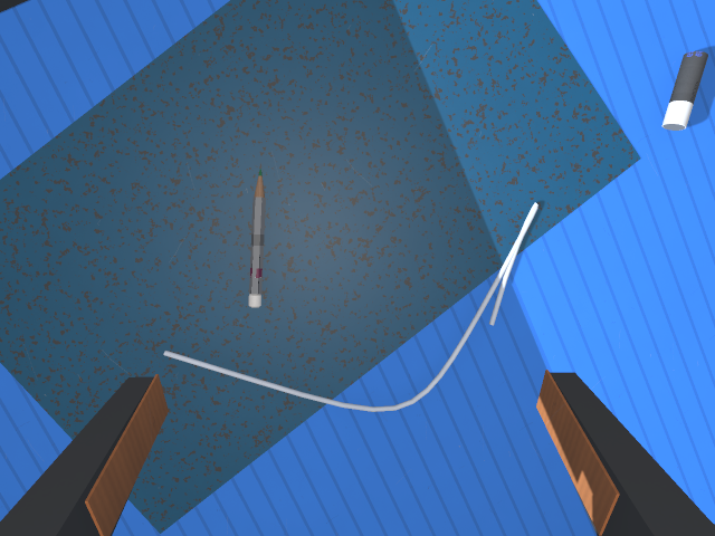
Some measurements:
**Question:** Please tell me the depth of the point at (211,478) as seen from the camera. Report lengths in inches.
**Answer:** 12.4 in

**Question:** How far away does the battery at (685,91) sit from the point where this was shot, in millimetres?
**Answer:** 303 mm

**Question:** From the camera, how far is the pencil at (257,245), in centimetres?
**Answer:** 29.6 cm

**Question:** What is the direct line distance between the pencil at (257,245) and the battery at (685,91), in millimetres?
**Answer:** 307 mm

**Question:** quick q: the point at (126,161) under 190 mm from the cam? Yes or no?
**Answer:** no

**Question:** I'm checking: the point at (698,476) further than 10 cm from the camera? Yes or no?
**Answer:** yes

